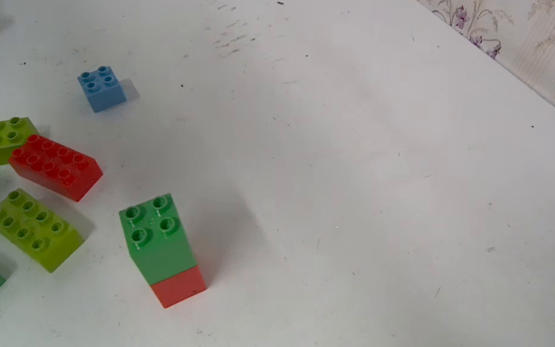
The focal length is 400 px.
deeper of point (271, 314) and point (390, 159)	point (390, 159)
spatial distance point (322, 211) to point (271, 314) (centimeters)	9.4
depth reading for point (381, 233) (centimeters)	33.1
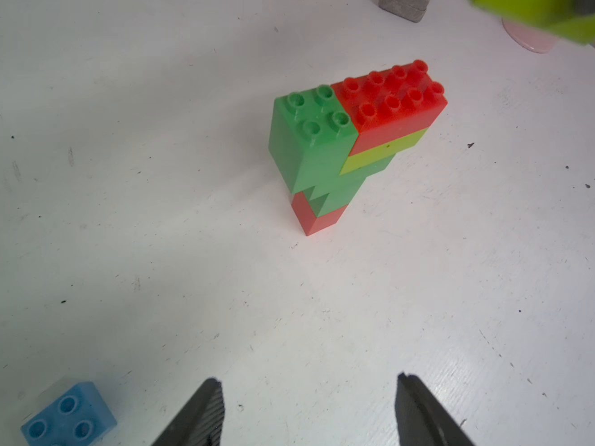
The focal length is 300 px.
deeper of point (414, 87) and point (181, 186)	point (181, 186)
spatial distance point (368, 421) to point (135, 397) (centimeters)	16.2
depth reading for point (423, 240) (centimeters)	28.9
